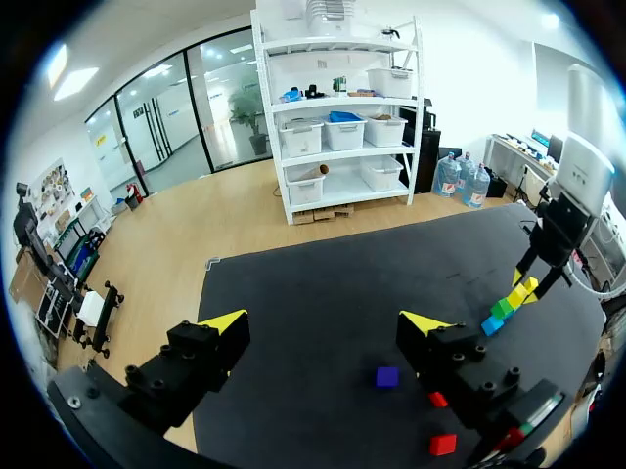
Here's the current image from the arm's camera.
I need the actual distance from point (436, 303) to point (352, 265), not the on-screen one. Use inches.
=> Around 7.5 inches
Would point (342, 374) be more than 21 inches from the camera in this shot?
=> No
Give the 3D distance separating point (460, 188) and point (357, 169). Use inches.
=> Around 45.8 inches
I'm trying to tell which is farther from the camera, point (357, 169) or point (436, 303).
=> Point (357, 169)
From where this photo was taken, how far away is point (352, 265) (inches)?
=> Around 16.7 inches
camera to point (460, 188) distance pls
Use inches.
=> Around 71.9 inches
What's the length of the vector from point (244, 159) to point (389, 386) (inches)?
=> Around 128.4 inches
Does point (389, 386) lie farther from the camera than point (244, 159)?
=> No
